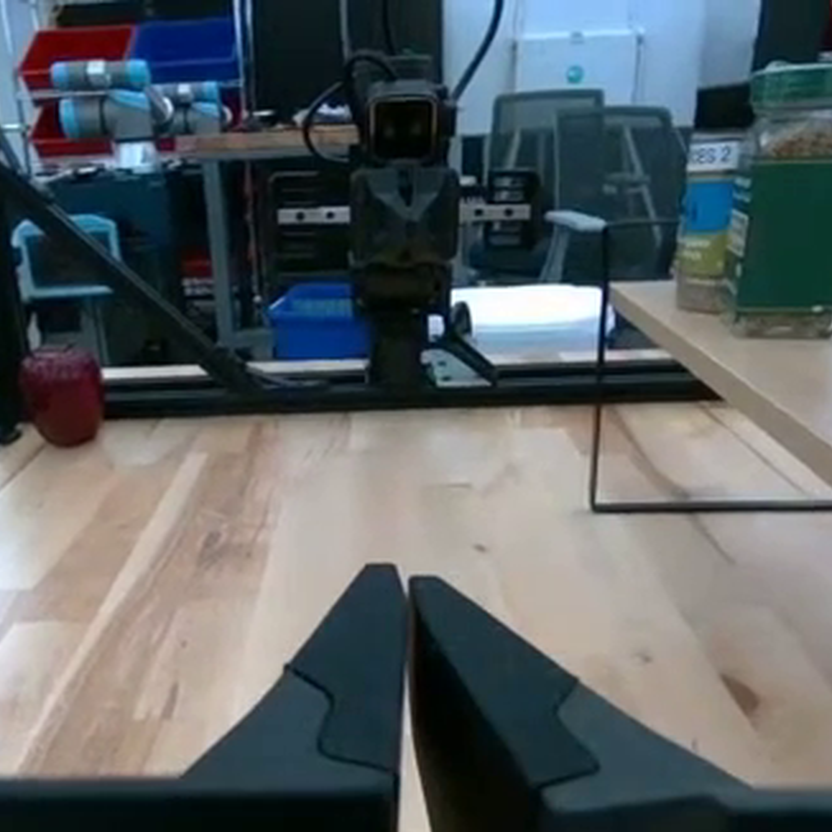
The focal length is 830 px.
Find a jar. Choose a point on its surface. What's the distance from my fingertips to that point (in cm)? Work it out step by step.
Where the fingertips would meet: at (409, 606), depth ≈ 10.9 cm
Jar: at (810, 141), depth ≈ 32.7 cm
Ahead = object depth − fingertip depth = 32.7 − 10.9 = 21.8 cm
Right of the fingertips ≈ 18.1 cm
Down from the fingertips ≈ -14.8 cm
Straight-line distance = √(ahead² + right² + down²) = √(21.8² + 18.1² + (-14.8)²) = 32.0 cm
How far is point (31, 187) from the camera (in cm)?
71.3
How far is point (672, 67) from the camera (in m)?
4.298
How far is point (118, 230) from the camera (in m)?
2.523
